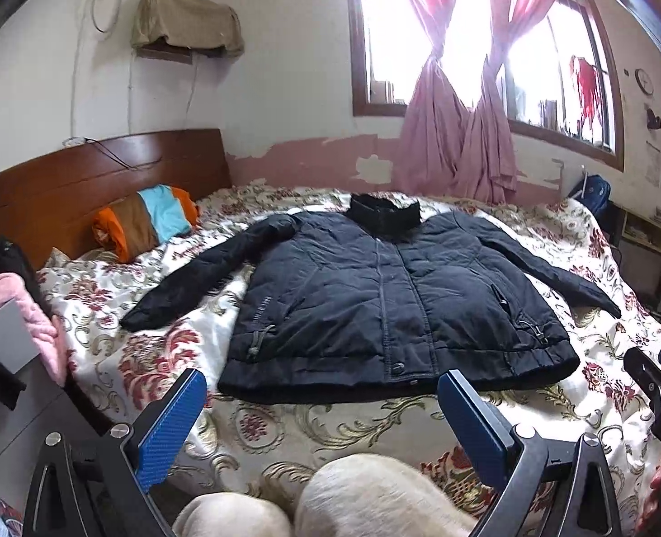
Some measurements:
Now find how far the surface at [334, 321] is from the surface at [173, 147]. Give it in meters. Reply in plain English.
Looks like 1.467 m.
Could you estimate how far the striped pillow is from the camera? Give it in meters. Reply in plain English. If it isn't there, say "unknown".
Close to 0.947 m.
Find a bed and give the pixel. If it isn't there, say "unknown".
[281, 434]
